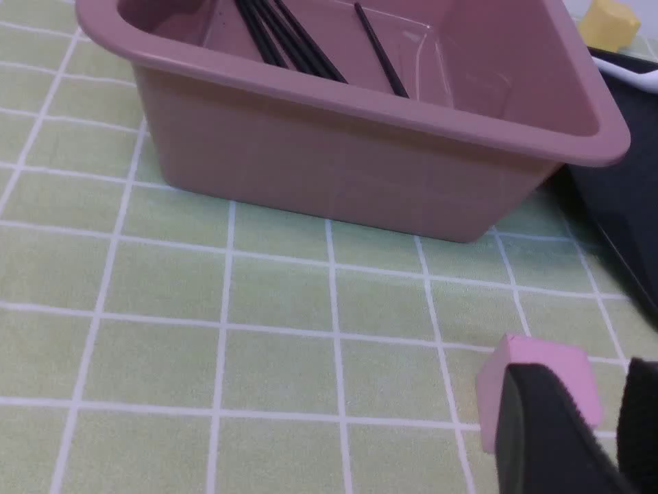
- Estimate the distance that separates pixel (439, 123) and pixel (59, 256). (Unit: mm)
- 154 mm
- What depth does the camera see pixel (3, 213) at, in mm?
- 251 mm
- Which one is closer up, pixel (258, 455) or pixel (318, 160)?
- Pixel (258, 455)
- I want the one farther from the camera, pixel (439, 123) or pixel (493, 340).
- Pixel (493, 340)
